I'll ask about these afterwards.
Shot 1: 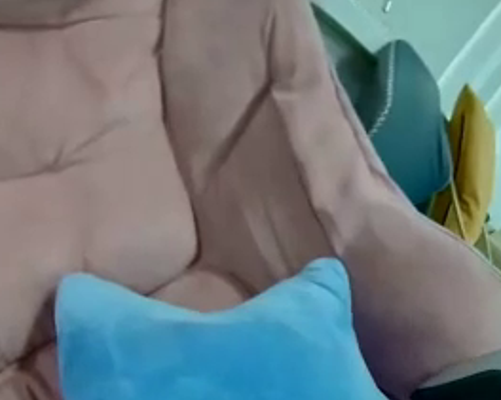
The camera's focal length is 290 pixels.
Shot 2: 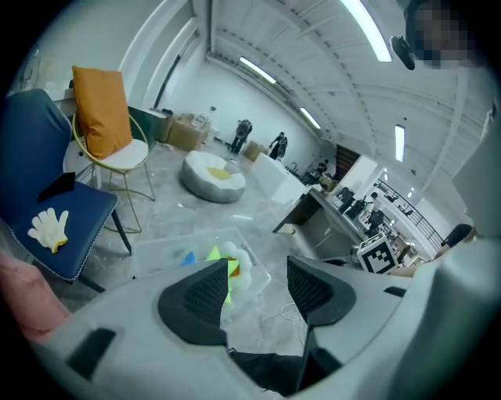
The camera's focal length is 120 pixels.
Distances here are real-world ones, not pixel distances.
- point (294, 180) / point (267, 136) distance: 311.9 cm
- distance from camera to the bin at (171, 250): 53.0 cm
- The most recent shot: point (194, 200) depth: 118.7 cm
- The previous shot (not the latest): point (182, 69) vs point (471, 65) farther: Point (471, 65)
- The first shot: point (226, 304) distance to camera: 27.8 cm
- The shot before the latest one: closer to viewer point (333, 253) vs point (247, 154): Point (333, 253)
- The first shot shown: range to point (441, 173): 68.4 cm
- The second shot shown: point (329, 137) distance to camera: 424.1 cm
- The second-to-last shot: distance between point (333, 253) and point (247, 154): 14.0 cm
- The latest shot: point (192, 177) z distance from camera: 115.5 cm
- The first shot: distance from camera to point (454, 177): 73.7 cm
